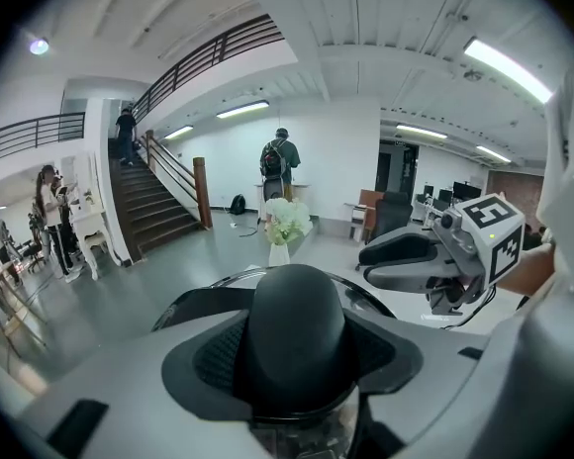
The camera is separated from the spot at (182,179) by 273cm.
The camera is separated from the spot at (372,136) by 227cm.
The camera is separated from the spot at (239,201) by 356cm.
